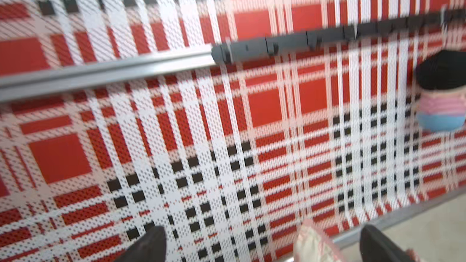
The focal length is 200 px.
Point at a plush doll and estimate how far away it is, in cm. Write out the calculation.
Position in the image: (450, 73)
Edge pixels: (452, 50), (455, 129)
Size in pixels = √((455 - 452)² + (129 - 50)²) = 79 px
Physical size ≈ 16.0 cm
Distance = focal length × physical size / size in pixels = 200 × 16.0 / 79 = 40.5 cm
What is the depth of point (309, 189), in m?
0.50
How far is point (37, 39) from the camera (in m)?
0.29
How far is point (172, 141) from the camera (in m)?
0.38
